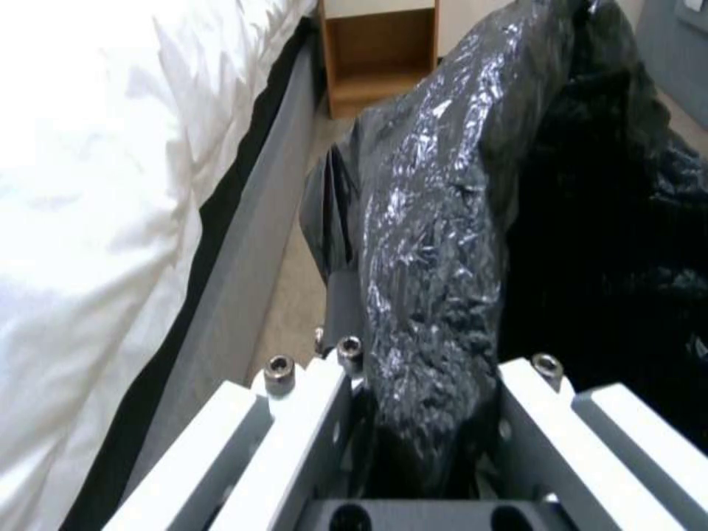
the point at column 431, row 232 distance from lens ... 8.9 cm
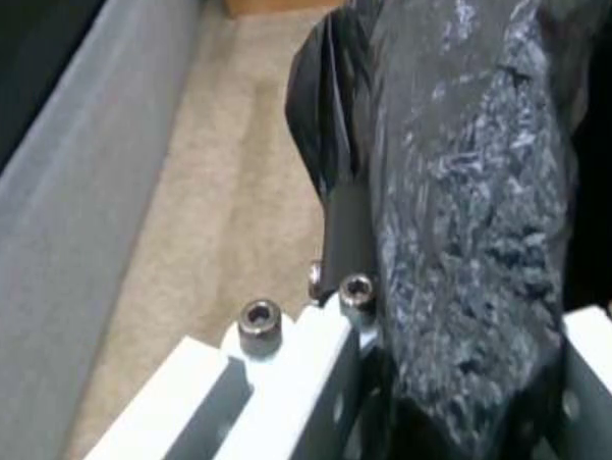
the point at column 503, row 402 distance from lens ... 7.5 cm
